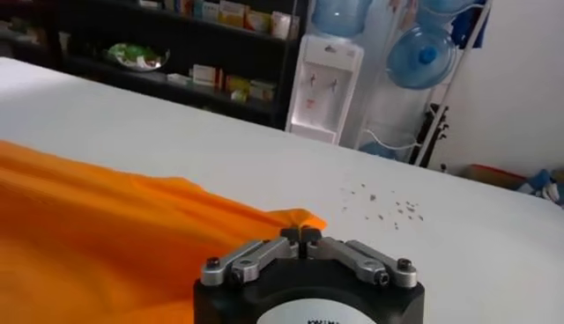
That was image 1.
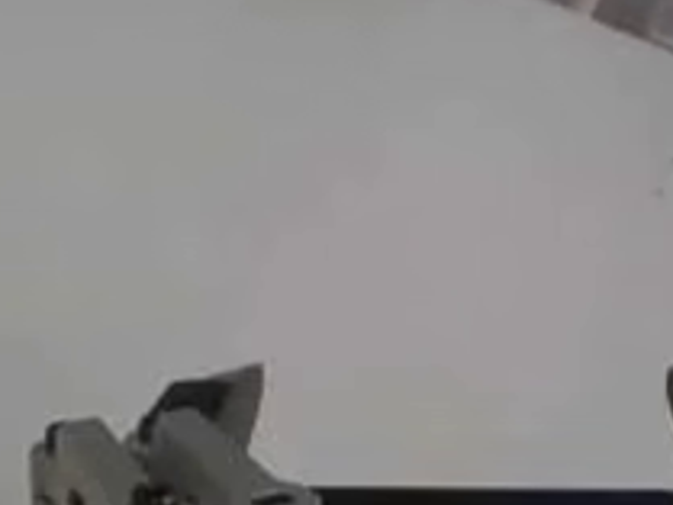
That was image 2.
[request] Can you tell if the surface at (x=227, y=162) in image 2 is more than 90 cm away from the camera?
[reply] no
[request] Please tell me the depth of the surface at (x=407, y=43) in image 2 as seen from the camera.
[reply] Depth: 52.5 cm.
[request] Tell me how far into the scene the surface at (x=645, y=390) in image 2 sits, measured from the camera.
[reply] The camera is 35.4 cm from the surface at (x=645, y=390) in image 2.
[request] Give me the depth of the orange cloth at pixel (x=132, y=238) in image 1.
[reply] Close to 26.3 cm.
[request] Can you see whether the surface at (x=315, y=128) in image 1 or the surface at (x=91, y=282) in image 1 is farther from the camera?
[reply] The surface at (x=315, y=128) in image 1.
